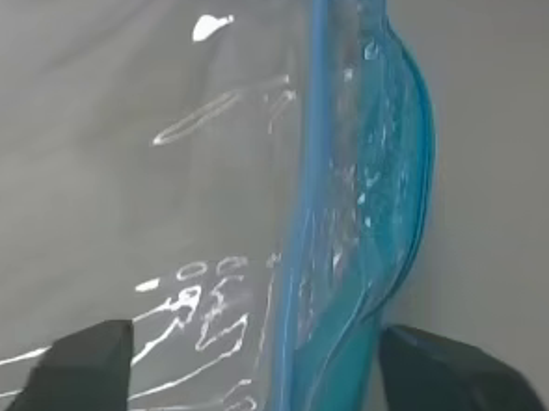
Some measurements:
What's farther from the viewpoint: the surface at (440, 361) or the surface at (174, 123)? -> the surface at (174, 123)
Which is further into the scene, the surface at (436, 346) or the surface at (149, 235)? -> the surface at (149, 235)
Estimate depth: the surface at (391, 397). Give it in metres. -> 0.093 meters
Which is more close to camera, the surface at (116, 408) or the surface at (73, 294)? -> the surface at (116, 408)
